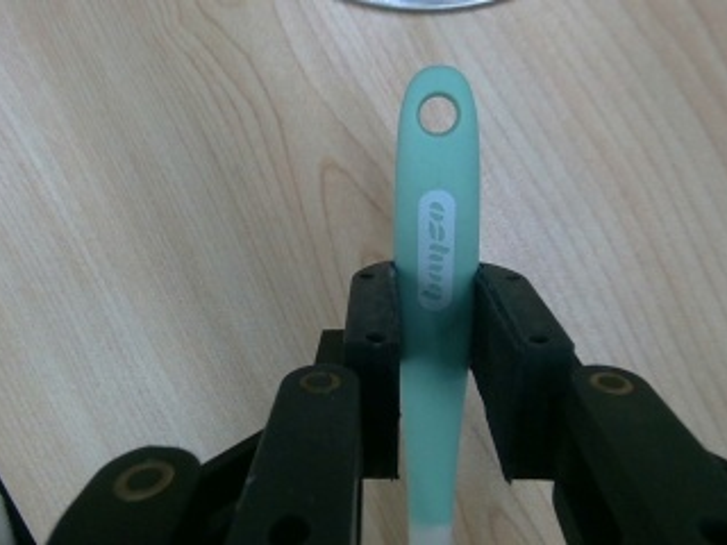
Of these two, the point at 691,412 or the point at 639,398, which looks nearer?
the point at 639,398

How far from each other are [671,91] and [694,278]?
56 mm

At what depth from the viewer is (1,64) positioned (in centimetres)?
15.1

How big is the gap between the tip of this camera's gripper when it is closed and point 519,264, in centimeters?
4.8

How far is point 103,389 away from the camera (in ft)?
0.51

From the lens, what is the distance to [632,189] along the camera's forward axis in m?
0.14

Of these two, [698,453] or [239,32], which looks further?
[239,32]

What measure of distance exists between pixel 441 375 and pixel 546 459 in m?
0.03

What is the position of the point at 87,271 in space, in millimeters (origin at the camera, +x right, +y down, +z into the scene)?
(-83, 0, 154)

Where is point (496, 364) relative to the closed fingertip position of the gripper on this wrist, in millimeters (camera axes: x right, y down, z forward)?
(8, 10, -27)

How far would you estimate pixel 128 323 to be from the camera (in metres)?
0.15

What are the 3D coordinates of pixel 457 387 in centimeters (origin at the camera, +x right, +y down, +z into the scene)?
(2.0, 2.5, 10.5)

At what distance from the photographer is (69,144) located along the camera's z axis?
15.1 centimetres

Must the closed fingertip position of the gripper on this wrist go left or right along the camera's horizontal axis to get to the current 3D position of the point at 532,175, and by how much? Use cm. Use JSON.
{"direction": "right", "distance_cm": 3.5}

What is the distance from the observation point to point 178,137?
0.15 metres

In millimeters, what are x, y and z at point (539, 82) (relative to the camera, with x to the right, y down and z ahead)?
(52, -56, 143)

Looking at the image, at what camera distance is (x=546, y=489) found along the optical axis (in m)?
0.15

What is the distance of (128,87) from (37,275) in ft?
0.21

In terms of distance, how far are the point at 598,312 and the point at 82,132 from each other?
16.4 centimetres

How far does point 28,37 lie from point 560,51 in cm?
15.6

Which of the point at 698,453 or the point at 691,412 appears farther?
the point at 691,412

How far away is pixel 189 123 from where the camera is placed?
0.489 feet

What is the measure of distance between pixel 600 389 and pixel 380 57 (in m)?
0.11

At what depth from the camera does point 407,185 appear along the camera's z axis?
90 mm

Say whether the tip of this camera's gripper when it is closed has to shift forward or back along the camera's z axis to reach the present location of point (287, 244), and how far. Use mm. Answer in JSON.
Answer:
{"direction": "forward", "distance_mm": 38}
